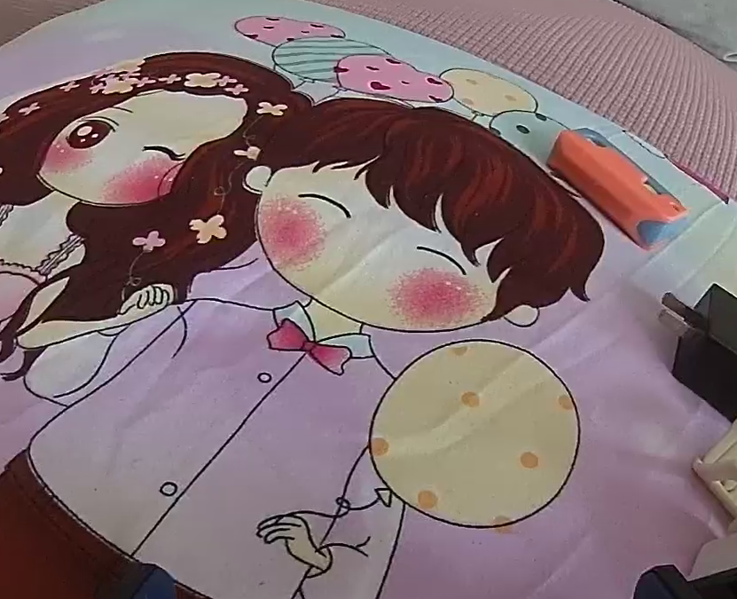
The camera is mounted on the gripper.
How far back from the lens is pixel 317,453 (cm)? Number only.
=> 14.1
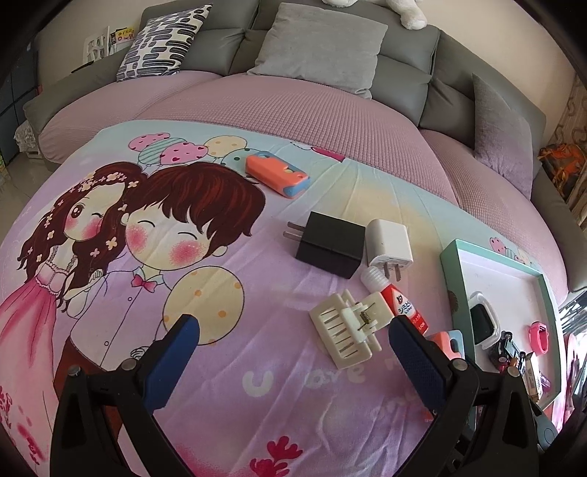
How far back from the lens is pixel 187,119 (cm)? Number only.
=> 33.9
